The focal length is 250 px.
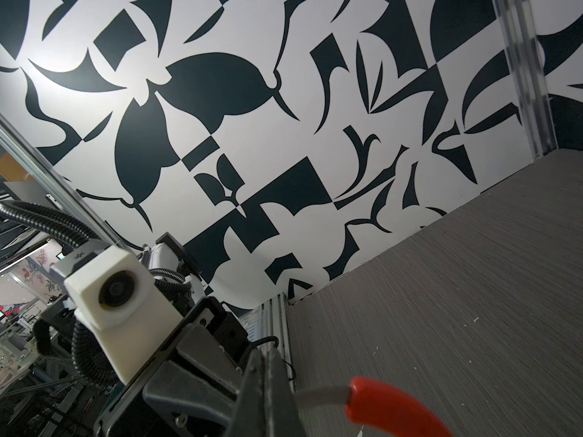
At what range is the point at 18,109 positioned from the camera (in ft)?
1.63

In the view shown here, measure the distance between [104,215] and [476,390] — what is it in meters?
0.81

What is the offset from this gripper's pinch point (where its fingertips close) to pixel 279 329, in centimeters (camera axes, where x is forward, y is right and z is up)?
(53.7, -2.3, -21.7)

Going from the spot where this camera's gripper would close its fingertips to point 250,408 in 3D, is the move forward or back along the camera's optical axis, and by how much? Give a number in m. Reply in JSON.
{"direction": "back", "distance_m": 0.030}

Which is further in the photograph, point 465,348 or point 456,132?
point 456,132

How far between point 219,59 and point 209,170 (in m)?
0.23

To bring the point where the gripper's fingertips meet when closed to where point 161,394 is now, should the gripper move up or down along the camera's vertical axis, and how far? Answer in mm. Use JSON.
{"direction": "down", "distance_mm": 41}

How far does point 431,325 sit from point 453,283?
0.297 feet

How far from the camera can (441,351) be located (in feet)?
1.34

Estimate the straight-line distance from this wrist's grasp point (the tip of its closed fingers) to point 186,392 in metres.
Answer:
0.07

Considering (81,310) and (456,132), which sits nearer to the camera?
(81,310)

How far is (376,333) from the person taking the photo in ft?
1.60

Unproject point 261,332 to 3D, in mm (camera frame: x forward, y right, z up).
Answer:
(651, -84, -288)

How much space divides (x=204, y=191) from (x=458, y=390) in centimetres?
59.1

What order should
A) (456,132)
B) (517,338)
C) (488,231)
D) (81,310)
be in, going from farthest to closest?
(456,132) > (488,231) > (517,338) > (81,310)

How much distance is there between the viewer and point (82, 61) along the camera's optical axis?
0.48m

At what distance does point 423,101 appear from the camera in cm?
60.6

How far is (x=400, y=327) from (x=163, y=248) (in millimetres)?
474

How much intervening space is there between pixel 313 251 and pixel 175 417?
593 millimetres

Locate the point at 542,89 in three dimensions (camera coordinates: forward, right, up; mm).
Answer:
(596, 531, 260)

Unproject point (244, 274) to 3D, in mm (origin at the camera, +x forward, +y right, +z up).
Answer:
(714, -145, -157)

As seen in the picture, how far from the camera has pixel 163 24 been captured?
48.2cm

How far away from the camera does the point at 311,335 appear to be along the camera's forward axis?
1.860ft

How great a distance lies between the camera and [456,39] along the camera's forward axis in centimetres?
56.9

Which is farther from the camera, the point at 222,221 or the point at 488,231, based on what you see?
the point at 222,221

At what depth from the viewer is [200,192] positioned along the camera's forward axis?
0.61m

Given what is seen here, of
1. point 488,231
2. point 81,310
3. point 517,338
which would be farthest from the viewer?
point 488,231
